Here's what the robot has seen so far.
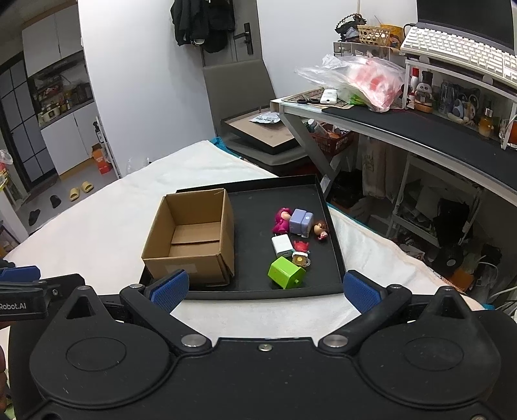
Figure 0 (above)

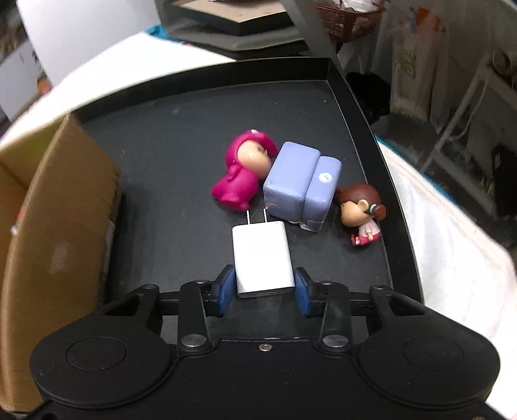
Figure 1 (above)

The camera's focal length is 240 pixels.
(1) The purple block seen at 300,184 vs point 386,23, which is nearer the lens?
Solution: The purple block seen at 300,184
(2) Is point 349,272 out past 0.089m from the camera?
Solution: Yes
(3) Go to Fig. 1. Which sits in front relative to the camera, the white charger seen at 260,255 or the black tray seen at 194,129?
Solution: The white charger
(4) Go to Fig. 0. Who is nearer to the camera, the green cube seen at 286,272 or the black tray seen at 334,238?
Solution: The green cube
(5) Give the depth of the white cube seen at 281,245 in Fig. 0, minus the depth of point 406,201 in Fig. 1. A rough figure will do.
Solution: 0.32m
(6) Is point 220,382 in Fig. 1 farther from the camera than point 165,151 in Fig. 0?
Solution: No
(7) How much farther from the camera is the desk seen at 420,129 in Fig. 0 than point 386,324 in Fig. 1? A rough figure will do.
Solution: 0.37m
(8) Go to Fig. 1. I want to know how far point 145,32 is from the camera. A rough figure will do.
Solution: 0.47m
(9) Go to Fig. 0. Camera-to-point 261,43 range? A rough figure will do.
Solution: 1.12m
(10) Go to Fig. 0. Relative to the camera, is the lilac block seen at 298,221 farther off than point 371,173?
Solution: No
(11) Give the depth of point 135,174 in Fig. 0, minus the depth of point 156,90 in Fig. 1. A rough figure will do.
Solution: 0.64m
